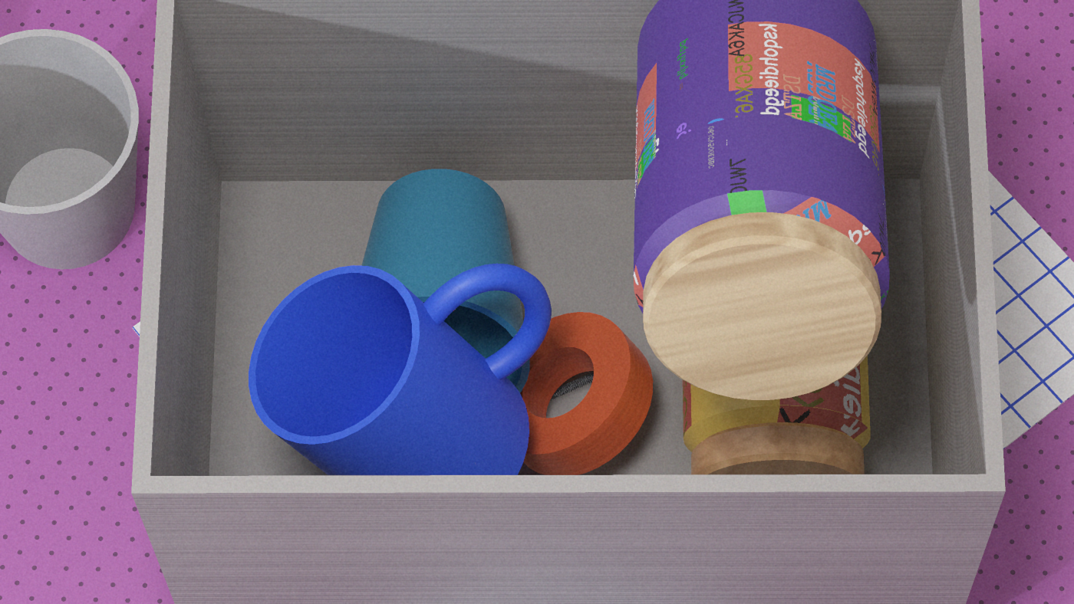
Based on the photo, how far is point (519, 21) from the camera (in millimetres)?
1236

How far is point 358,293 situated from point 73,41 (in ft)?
0.551

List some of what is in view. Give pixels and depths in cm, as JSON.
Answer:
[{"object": "mug", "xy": [364, 355], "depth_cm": 127.1}]

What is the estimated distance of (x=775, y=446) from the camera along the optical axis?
1.248 metres

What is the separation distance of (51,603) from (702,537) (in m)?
0.280

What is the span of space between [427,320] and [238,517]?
0.103 m

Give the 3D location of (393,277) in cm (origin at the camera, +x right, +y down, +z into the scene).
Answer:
(-5.3, -0.9, 121.3)

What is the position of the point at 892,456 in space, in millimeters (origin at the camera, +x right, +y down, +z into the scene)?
(141, 61, 1319)

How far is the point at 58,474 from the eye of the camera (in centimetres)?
132.6

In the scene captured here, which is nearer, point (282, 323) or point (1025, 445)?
point (282, 323)

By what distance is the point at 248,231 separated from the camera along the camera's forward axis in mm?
1361

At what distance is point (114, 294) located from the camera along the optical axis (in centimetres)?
135.6

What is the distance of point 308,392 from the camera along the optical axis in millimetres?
1255

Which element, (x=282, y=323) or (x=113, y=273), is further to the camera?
(x=113, y=273)

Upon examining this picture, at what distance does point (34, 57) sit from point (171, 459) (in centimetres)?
20.6

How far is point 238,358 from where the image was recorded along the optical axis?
1.339m

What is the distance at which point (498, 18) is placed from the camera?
1.233 metres
